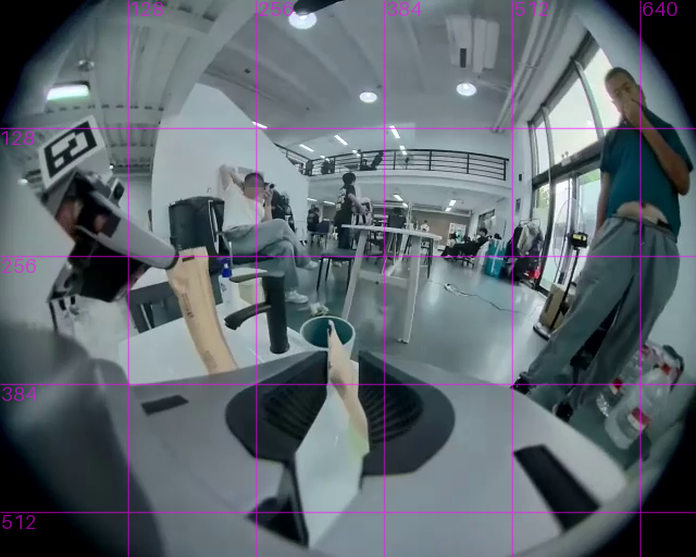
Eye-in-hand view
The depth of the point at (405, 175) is 4.72 meters.
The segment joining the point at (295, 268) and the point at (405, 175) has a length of 5.14 meters.
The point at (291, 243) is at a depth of 1.40 meters.
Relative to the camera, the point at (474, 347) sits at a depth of 1.01 meters.
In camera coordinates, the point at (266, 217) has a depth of 1.51 meters.
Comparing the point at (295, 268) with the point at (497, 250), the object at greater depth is the point at (497, 250).
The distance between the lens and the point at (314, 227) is 5.14 meters.
